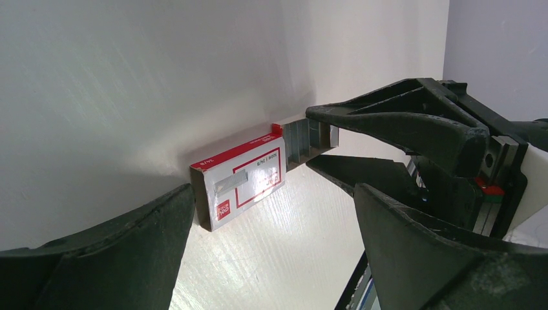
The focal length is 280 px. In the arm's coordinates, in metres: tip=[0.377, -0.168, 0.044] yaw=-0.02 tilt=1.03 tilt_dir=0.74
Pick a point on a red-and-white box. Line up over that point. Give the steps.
Red-and-white box: at (238, 175)
Where the gripper would land: (240, 180)
Error right in the image ~ 0.000 m
Error up in the image ~ 0.003 m
Image right, in the arm's axes = (cos(yaw), sin(yaw)) = (cos(-0.02), sin(-0.02)) = (1.000, -0.020)
Image up, in the arm's axes = (-sin(yaw), cos(yaw)) = (0.020, 1.000)
Move = error right * image right + error up * image up = 0.000 * (1.000, -0.020) + 0.003 * (0.020, 1.000) = (0.000, 0.003) m
Goal = tip + move = (0.377, -0.168) + (0.000, 0.003) = (0.377, -0.165) m
Length of the move = sqrt(0.000**2 + 0.003**2) = 0.003 m
Lined up already (within 0.02 m)? 0.003 < 0.02, so yes
